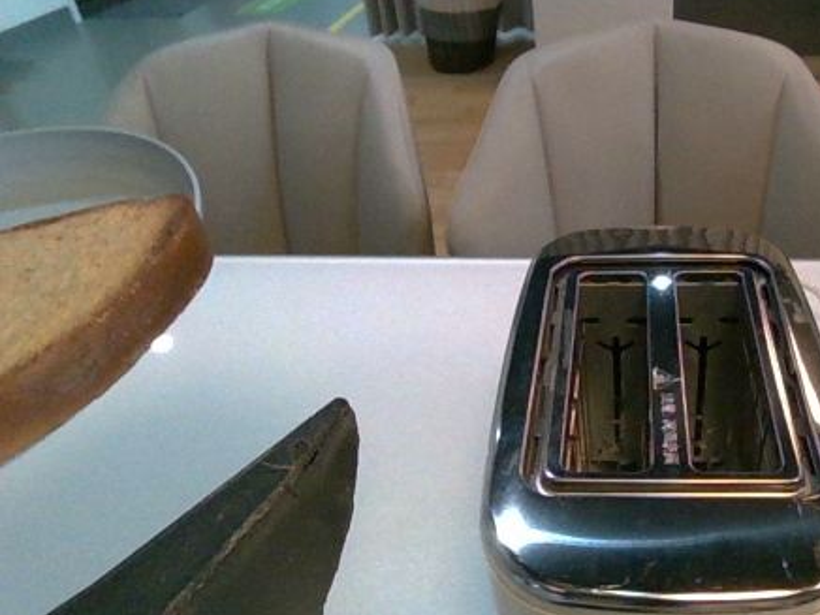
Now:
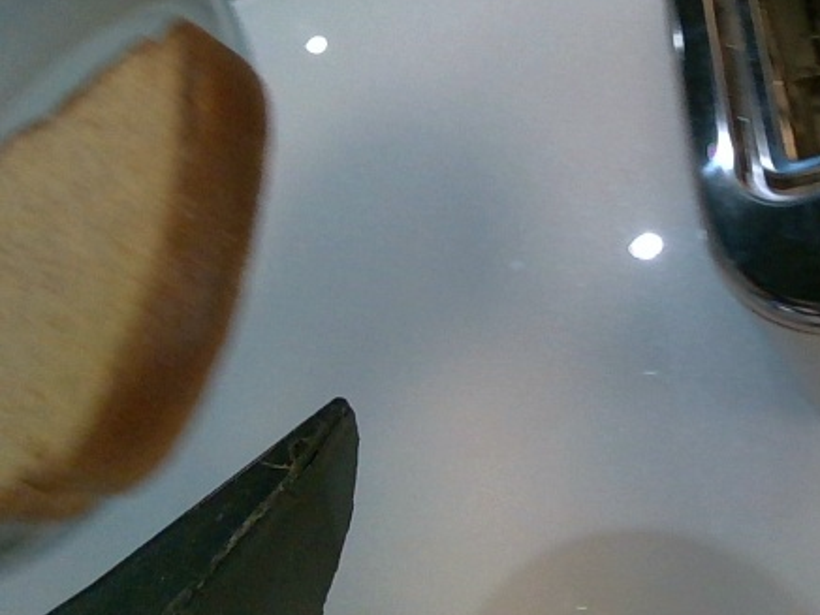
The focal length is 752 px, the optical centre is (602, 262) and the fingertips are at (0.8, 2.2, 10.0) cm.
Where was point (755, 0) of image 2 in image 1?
[572, 359]
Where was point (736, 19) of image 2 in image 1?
[555, 367]
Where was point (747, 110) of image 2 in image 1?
[544, 429]
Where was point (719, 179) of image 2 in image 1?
[507, 469]
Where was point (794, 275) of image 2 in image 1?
[546, 555]
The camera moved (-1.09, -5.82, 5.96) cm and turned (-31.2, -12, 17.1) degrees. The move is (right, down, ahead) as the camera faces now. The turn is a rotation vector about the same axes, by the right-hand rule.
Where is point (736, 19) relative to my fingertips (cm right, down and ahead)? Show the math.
Match in image 1: (555, 367)
Lens distortion: small
Without the rotation = (555, 367) rotated by (31.2, 12, -17.1) degrees = (687, -73)
Parallax in y = -73 − 19 = -92 px
Pixels from centre = -73 − 262 = -335 px
Depth = (focal length × move down − pixels from centre × move ahead) ÷ parallax = (752 × (-5.82) − (-335) × 5.96) ÷ (-92) = (-4376.64 − (-1996.6)) ÷ (-92) = -2380.04 ÷ (-92) = 25.9 cm
Right of the camera = (x − centre x) × depth ÷ focal length = (736 − 602) × 25.9 ÷ 752 = 4.6 cm
Down from the camera = (y − centre y) × depth ÷ focal length = (19 − 262) × 25.9 ÷ 752 = -8.4 cm
From the fingertips = (right, down, depth) − fingertips = (4.6, -8.4, 25.9) − (0.8, 2.2, 10.0) = (3.8, -10.6, 15.9) cm
Would closing now pinch that exact spot? no
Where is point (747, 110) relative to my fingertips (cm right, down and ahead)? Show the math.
Match in image 1: (544, 429)
Lens distortion: small
Without the rotation = (544, 429) rotated by (31.2, 12, -17.1) degrees = (694, -3)
Parallax in y = -3 − 110 = -113 px
Pixels from centre = -3 − 262 = -265 px
Depth = (focal length × move down − pixels from centre × move ahead) ÷ parallax = (752 × (-5.82) − (-265) × 5.96) ÷ (-113) = (-4376.64 − (-1579.4)) ÷ (-113) = -2797.24 ÷ (-113) = 24.8 cm
Right of the camera = (x − centre x) × depth ÷ focal length = (747 − 602) × 24.8 ÷ 752 = 4.8 cm
Down from the camera = (y − centre y) × depth ÷ focal length = (110 − 262) × 24.8 ÷ 752 = -5.0 cm
From the fingertips = (right, down, depth) − fingertips = (4.8, -5.0, 24.8) − (0.8, 2.2, 10.0) = (4.0, -7.2, 14.8) cm
Would closing now pinch that exact spot? no
